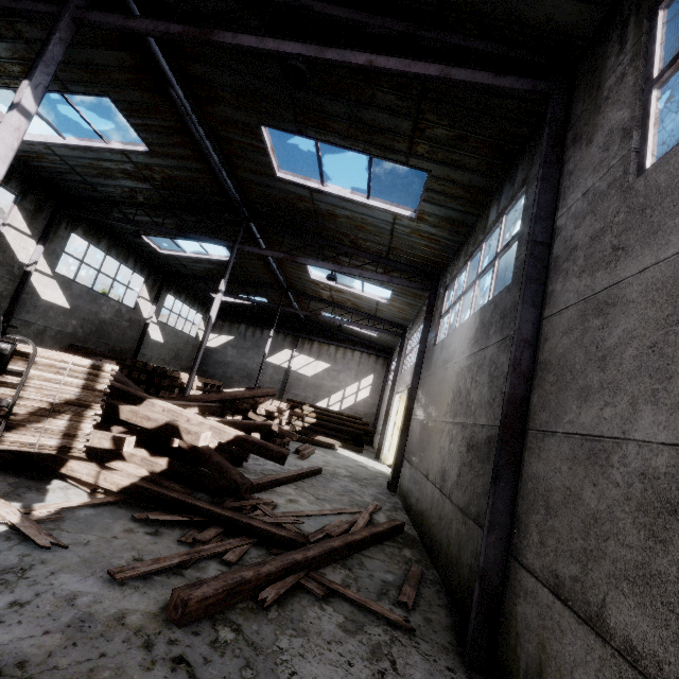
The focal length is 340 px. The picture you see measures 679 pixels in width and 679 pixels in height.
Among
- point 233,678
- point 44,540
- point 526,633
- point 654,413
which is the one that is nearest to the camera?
point 654,413

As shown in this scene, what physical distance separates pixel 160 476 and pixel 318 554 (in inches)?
120

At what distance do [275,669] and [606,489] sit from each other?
3.04 m

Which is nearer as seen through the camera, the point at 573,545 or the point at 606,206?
the point at 573,545

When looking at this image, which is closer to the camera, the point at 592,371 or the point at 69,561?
the point at 592,371

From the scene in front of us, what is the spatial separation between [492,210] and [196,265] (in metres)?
17.4

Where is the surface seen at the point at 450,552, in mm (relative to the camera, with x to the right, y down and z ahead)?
(1734, 3326, 5309)

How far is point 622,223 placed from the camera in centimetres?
307

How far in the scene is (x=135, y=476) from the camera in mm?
5473

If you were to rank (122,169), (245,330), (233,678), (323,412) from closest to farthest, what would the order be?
(233,678)
(122,169)
(323,412)
(245,330)

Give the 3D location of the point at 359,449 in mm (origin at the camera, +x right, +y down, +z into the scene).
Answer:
(1152, 6443, 19922)

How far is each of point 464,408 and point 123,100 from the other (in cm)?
1136

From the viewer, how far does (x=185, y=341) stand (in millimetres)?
26453

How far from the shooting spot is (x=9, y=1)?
5.71 m

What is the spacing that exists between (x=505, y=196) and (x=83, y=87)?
10.8m

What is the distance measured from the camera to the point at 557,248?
4172 millimetres

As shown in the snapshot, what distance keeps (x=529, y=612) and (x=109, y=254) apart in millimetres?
20999

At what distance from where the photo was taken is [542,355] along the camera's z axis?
12.9ft

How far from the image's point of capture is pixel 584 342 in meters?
3.22

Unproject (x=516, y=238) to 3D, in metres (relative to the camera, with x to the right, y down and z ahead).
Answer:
(3.09, -1.77, 5.95)

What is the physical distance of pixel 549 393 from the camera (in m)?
3.61

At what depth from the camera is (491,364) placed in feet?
17.9

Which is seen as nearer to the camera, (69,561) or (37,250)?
(69,561)
